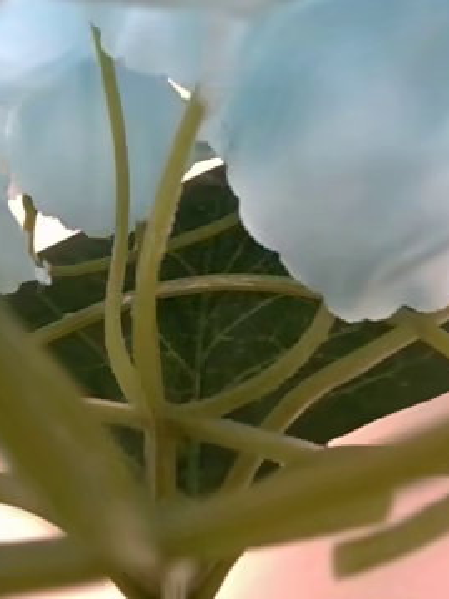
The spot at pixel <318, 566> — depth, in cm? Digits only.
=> 21.6
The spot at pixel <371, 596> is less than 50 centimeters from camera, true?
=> Yes
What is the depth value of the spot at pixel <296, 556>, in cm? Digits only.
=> 21.4
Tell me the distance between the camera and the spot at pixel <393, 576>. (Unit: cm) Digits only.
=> 21.9
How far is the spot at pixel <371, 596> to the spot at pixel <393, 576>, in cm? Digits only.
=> 1.0
